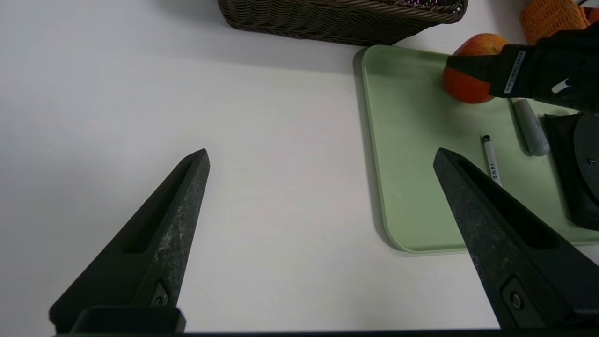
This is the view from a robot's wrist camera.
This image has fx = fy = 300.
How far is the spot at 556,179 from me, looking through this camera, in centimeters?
around 41.2 centimeters

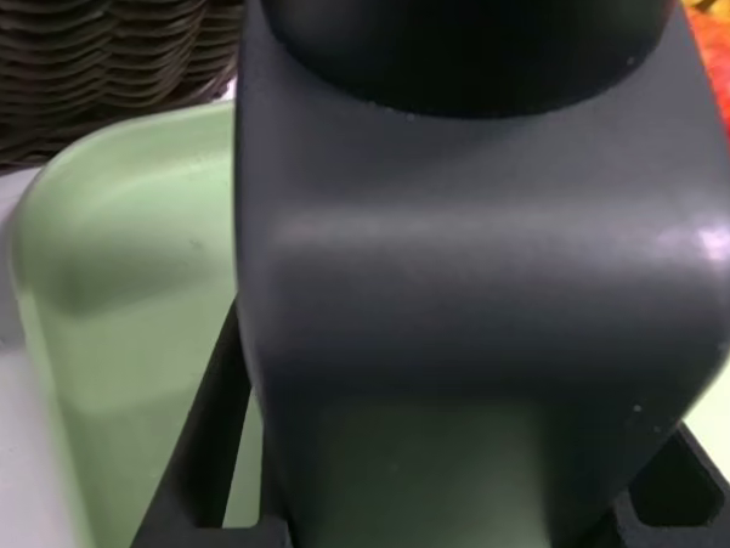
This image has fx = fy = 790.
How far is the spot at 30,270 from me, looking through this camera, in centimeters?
around 15.9 centimeters

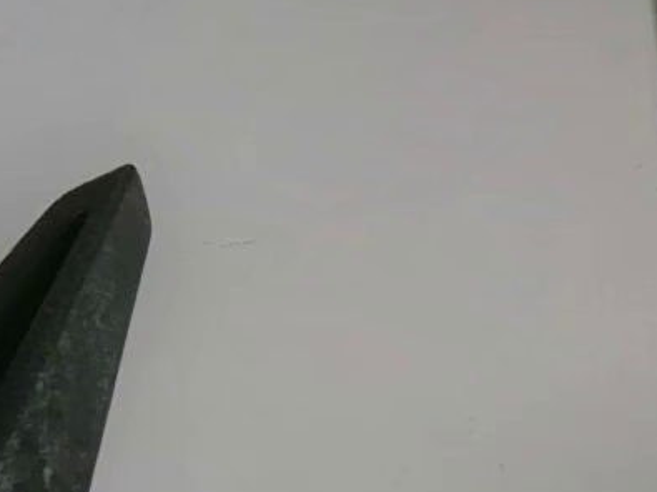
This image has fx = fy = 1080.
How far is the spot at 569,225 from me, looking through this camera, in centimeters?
around 32.5 centimeters

